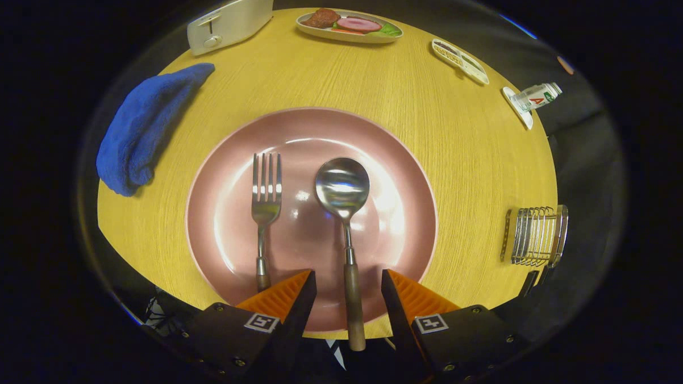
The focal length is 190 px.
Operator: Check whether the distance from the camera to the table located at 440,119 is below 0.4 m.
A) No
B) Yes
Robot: B)
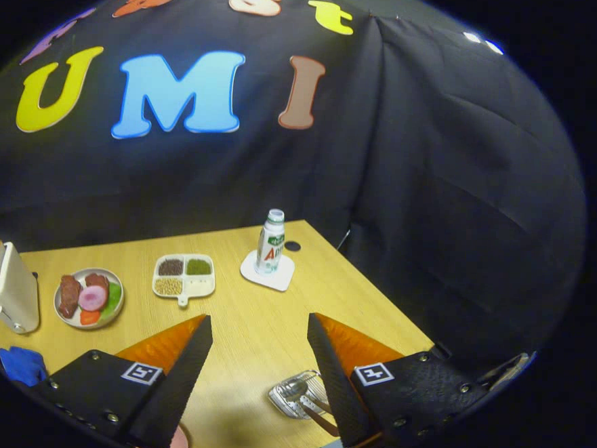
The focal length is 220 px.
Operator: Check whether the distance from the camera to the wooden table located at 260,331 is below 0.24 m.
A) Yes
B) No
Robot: B)
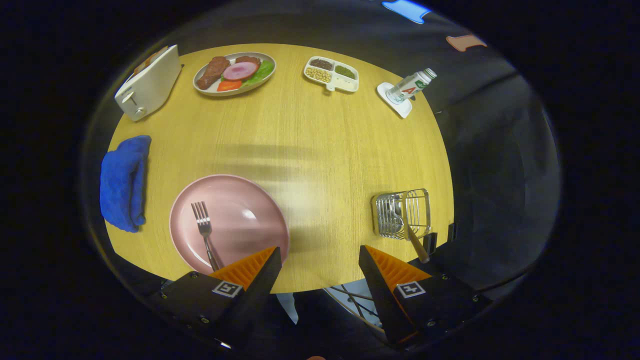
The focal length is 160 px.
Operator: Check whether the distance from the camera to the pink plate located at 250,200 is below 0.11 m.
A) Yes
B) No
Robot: B)
